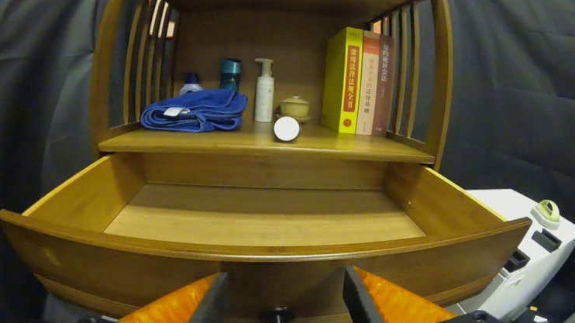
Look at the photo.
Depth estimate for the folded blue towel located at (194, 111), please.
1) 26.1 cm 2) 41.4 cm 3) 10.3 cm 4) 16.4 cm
2
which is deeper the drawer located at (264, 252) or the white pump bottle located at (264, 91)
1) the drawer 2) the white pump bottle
2
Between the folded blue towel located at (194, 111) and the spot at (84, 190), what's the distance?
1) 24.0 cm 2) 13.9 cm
1
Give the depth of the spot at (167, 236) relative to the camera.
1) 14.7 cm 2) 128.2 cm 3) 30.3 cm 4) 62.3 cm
3
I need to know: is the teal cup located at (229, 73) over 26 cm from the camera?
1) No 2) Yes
2
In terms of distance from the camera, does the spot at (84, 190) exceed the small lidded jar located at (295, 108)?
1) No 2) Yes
1
